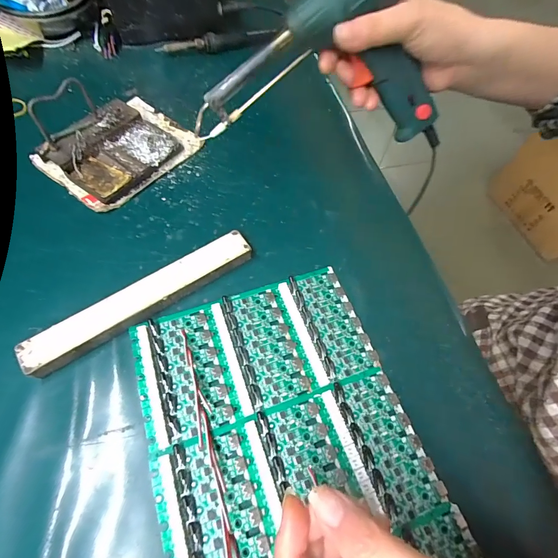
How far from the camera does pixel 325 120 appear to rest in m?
0.43

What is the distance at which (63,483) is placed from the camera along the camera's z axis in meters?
0.23

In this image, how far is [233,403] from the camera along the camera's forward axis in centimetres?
25.6

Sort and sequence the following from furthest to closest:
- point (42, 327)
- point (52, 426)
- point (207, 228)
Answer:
1. point (207, 228)
2. point (42, 327)
3. point (52, 426)

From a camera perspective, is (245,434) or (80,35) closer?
(245,434)

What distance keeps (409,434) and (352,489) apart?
0.06m

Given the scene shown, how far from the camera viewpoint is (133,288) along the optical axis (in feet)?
0.92

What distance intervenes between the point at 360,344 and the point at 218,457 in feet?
0.47

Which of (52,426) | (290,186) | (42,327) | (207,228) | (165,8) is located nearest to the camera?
(52,426)

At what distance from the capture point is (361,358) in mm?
279

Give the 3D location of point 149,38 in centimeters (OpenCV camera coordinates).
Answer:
(-18.3, -34.0, 46.7)

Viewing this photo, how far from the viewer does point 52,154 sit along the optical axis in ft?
1.11

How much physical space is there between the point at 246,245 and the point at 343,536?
0.748 ft

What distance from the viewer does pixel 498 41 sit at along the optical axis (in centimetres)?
26.8

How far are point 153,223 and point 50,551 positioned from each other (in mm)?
263

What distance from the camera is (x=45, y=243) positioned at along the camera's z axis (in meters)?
0.32

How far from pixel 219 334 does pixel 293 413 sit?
8.8 centimetres

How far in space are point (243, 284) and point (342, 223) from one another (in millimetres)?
124

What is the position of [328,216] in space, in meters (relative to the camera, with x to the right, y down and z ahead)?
(0.053, -0.067, 0.354)

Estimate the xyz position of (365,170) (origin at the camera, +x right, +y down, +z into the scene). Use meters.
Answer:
(0.103, -0.129, 0.396)

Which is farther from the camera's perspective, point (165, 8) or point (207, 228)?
point (165, 8)

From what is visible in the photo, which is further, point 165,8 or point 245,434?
point 165,8

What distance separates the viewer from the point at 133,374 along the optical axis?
0.26 metres
